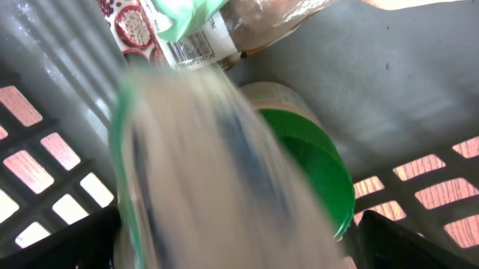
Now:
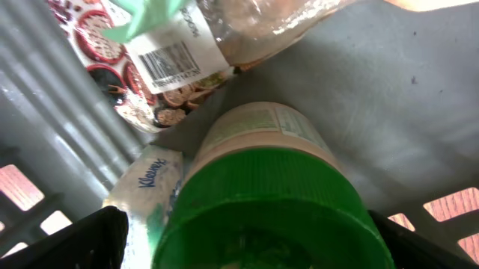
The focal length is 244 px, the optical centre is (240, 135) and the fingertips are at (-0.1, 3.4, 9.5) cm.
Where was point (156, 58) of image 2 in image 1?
[181, 45]
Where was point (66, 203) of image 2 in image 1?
[98, 167]
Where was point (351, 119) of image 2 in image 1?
[336, 98]
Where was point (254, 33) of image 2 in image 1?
[257, 26]
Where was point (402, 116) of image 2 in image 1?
[378, 96]
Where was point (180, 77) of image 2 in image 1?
[199, 60]
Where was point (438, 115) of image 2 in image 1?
[407, 96]
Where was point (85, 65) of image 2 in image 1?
[121, 50]
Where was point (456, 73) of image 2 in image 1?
[421, 61]
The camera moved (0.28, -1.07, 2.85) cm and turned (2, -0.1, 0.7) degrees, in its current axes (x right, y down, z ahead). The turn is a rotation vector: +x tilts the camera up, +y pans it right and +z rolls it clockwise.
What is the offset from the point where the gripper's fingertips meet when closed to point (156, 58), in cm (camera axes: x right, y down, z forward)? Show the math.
Match in image 1: (181, 45)
Lens distortion: small
Corrected for the turn = (181, 45) rotated by (-2, 0.1, -0.7) degrees = (181, 55)
Parallax in x = 181 - 156 = 25 px
Pixels from centre = 181 - 240 = -59 px
Depth = (focal length * move right - pixels from centre * move ahead) / parallax = (244 * 0.28 - (-59) * 2.85) / 25 = (68.32 - (-168.15)) / 25 = 236.47 / 25 = 9.5 cm
Right of the camera = (x - centre x) * depth / focal length = (156 - 240) * 9.5 / 244 = -3.3 cm
Down from the camera = (y - centre y) * depth / focal length = (58 - 135) * 9.5 / 244 = -3.0 cm
From the fingertips = (right, down, depth) - fingertips = (-3.3, -3.0, 9.5) - (-0.1, 3.4, 9.5) = (-3.2, -6.4, 0.0) cm
If I closed now, would that point be between the fingertips? no
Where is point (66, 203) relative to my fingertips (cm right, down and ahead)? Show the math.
Match in image 1: (98, 167)
Lens distortion: small
Corrected for the turn = (98, 167) rotated by (-2, 0.1, -0.7) degrees = (98, 177)
Parallax in x = 98 - 66 = 32 px
Pixels from centre = 98 - 240 = -142 px
Depth = (focal length * move right - pixels from centre * move ahead) / parallax = (244 * 0.28 - (-142) * 2.85) / 32 = (68.32 - (-404.7)) / 32 = 473.02 / 32 = 14.8 cm
Right of the camera ≈ -10.7 cm
Down from the camera ≈ 4.2 cm
From the fingertips = (right, down, depth) - fingertips = (-10.7, 4.2, 14.8) - (-0.1, 3.4, 9.5) = (-10.6, 0.8, 5.3) cm
If I closed now, would that point be between the fingertips? no
